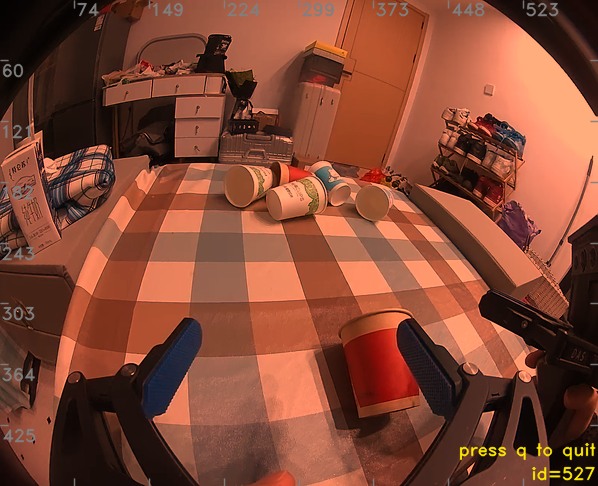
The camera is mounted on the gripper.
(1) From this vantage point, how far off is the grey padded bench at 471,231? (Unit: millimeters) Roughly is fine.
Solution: 429
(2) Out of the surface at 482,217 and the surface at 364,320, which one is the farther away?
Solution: surface at 482,217
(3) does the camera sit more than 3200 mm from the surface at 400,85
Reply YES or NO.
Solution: NO.
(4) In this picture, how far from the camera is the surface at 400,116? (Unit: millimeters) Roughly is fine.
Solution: 1928
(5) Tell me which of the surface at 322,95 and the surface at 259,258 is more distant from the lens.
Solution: surface at 322,95
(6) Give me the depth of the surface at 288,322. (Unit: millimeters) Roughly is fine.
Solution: 226
